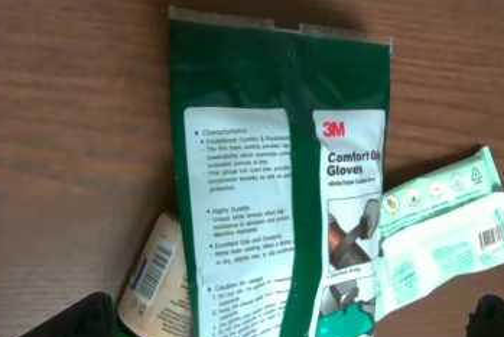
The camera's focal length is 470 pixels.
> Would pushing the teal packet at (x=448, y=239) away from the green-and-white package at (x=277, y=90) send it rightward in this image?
yes
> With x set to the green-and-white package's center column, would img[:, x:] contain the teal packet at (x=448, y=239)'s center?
yes
